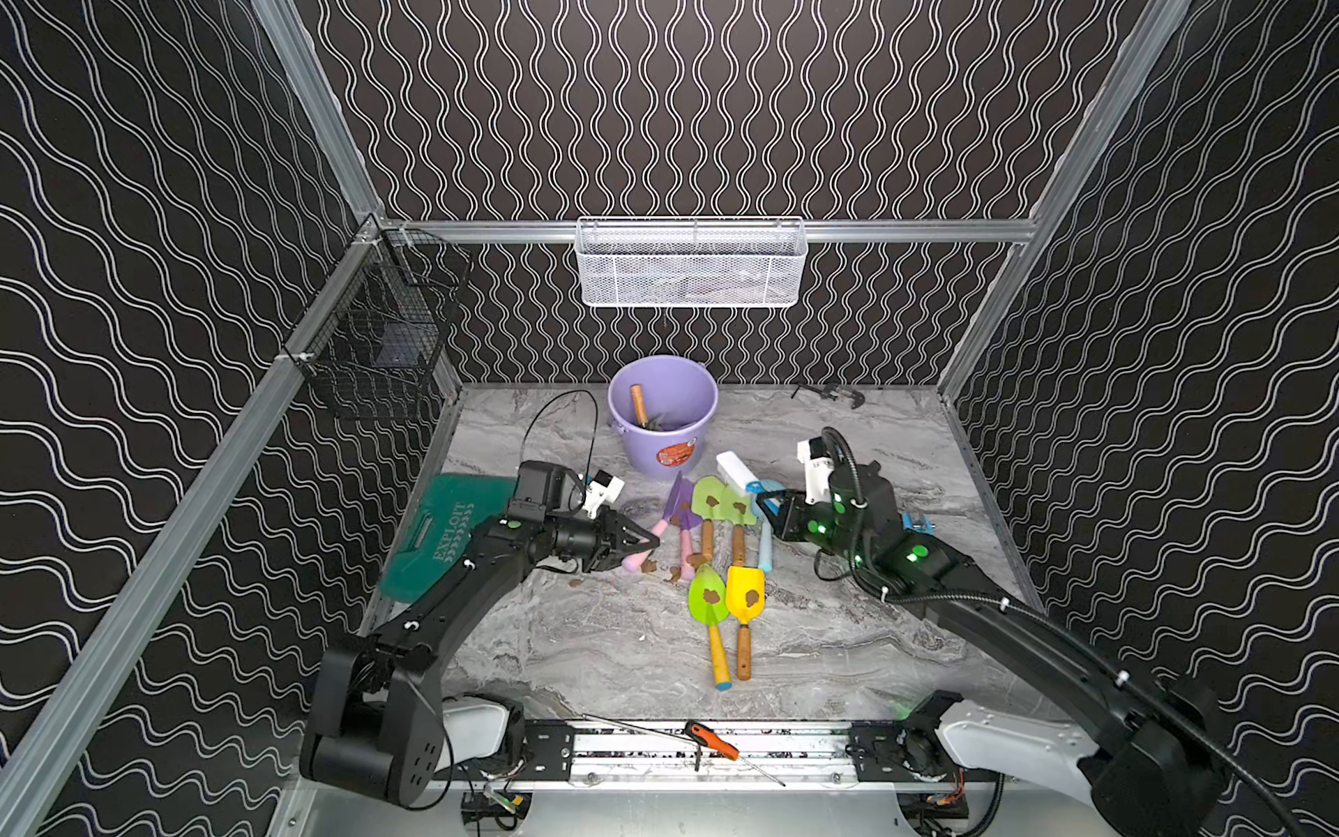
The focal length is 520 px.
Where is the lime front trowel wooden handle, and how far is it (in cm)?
(637, 398), 104.0 cm
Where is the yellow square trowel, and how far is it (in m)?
(745, 585), 0.915 m
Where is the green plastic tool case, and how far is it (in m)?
(443, 526), 0.940 m
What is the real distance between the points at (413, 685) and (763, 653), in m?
0.590
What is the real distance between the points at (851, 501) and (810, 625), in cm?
38.8
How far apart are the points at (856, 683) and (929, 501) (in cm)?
40.7
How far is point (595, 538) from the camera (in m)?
0.728
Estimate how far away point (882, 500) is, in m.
0.573
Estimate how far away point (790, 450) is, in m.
1.119
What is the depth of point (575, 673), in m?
0.836
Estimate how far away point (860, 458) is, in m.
1.115
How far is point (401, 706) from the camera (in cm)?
41.3
